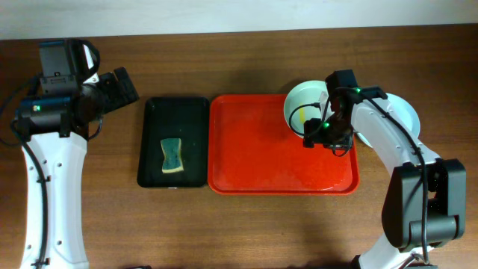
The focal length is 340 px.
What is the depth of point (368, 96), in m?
0.625
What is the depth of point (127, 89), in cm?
63.8
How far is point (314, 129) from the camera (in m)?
0.801
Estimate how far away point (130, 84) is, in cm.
63.6
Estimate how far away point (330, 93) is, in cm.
74.8
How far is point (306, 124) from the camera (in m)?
0.826
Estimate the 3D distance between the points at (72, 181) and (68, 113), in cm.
8.8
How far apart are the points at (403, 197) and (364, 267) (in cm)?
27.1
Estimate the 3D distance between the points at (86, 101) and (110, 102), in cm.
14.9
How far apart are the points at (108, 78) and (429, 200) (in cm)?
56.1
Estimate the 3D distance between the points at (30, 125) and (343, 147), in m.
0.637
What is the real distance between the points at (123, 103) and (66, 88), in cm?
14.0
